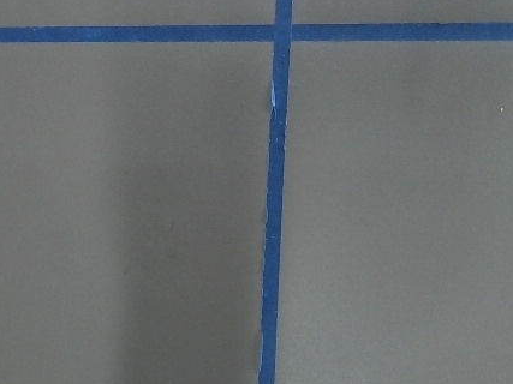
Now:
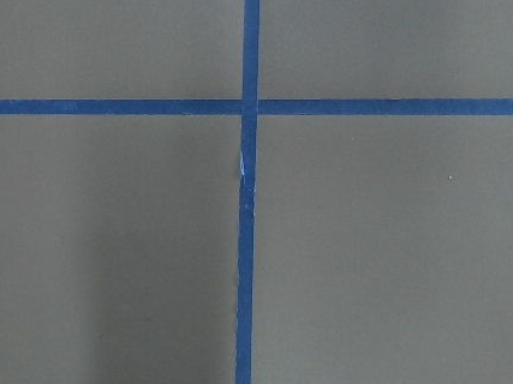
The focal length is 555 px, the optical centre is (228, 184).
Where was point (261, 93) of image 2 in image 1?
[295, 17]
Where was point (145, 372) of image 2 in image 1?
[170, 309]
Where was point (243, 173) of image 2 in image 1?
[274, 104]
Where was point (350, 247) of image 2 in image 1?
[387, 185]
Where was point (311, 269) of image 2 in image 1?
[345, 207]
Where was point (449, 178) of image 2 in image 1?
[501, 110]
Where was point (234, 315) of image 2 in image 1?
[262, 253]
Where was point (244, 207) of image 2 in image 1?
[274, 140]
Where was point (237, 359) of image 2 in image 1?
[264, 298]
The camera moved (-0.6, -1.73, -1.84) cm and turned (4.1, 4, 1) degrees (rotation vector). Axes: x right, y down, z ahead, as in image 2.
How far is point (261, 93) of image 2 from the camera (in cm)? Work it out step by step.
Same point in image 1: (295, 17)
Lens distortion: small
With the camera's turn undone = (295, 17) rotated by (-4.1, -4, -1) degrees = (253, 60)
Shift in y = 60 - 93 = -33 px
Pixels from centre = 60 - 184 = -124 px
Depth = (focal length × move down - pixels from centre × move ahead) / shift = (555 × (-1.73) - (-124) × (-1.84)) / (-33) = (-960.15 - 228.16) / (-33) = -1188.31 / (-33) = 36.0 cm
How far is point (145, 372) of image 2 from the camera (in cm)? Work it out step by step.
Same point in image 1: (170, 309)
Lens distortion: small
With the camera's turn undone = (170, 309) rotated by (-4.1, -4, -1) degrees = (132, 354)
Shift in y = 354 - 372 = -18 px
Pixels from centre = 354 - 184 = 170 px
Depth = (focal length × move down - pixels from centre × move ahead) / shift = (555 × (-1.73) - 170 × (-1.84)) / (-18) = (-960.15 - (-312.8)) / (-18) = -647.35 / (-18) = 36.0 cm
